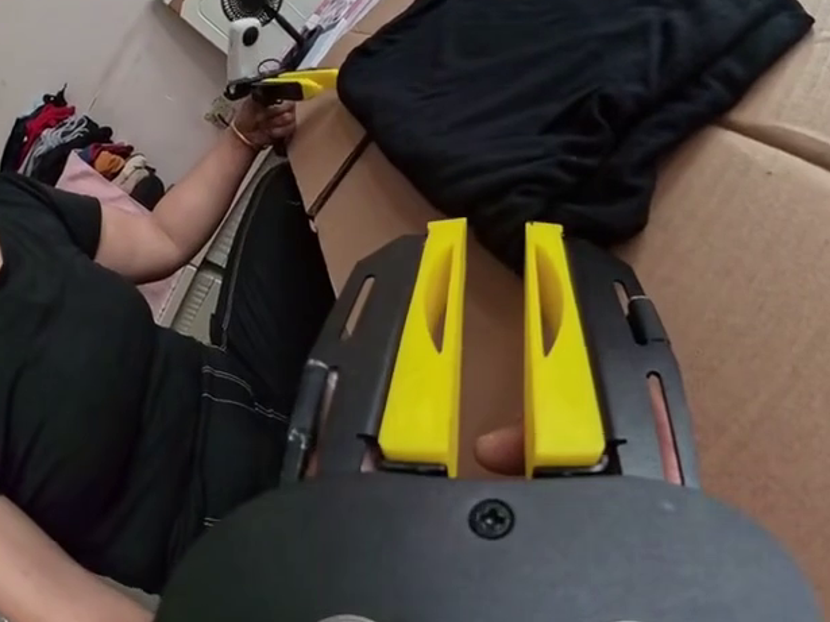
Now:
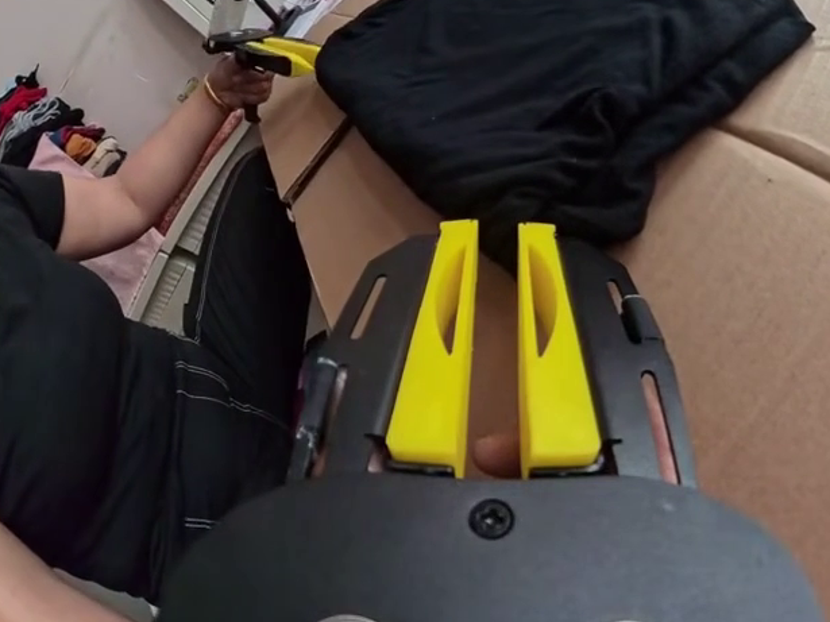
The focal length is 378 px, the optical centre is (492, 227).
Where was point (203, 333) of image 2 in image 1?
[229, 342]
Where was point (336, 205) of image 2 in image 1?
[355, 215]
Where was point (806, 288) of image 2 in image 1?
[809, 279]
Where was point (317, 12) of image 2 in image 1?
[338, 31]
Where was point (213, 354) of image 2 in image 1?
[239, 360]
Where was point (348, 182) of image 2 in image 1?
[367, 193]
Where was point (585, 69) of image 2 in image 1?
[587, 74]
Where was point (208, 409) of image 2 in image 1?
[232, 413]
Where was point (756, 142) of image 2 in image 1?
[756, 136]
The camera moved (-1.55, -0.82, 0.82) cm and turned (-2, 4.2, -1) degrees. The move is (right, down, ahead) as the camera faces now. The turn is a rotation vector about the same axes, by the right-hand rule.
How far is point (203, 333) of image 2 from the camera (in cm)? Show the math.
Same point in image 1: (229, 342)
Lens distortion: too large to triangulate
Estimated depth ≈ 62.4 cm
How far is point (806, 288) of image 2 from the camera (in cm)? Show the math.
Same point in image 1: (809, 279)
Lens distortion: too large to triangulate
Estimated depth ≈ 16.4 cm
